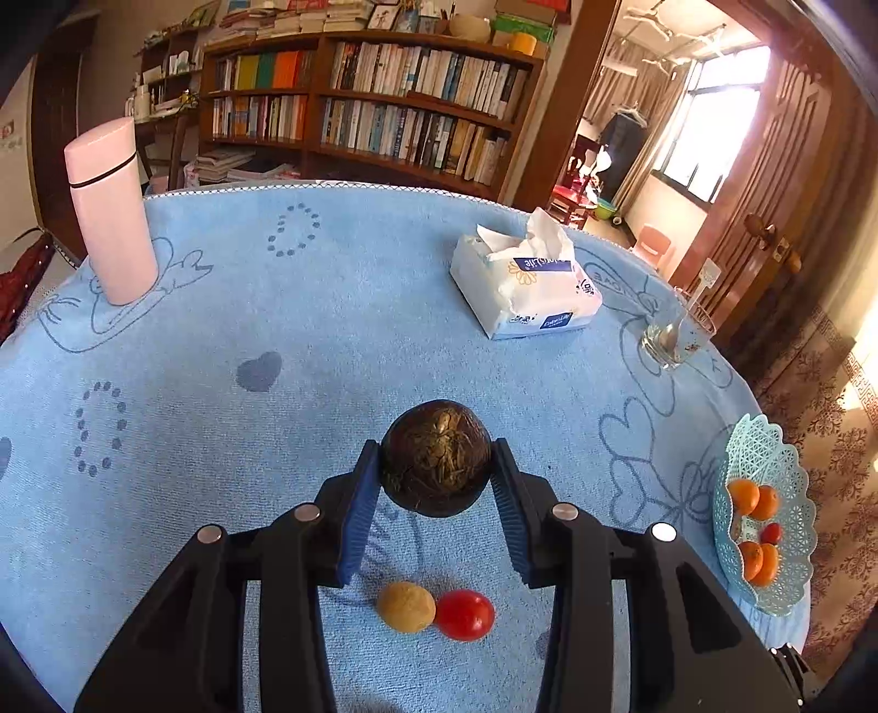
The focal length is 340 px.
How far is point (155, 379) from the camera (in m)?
0.168
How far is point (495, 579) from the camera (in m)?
0.158
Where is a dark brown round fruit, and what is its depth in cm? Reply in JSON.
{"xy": [437, 458], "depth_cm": 10.7}
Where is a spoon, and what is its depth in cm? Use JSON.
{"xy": [673, 340], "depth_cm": 31.0}
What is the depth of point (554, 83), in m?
0.875
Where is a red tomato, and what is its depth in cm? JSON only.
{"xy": [465, 615], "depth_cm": 12.5}
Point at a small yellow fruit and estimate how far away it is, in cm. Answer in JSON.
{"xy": [406, 606], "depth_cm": 12.3}
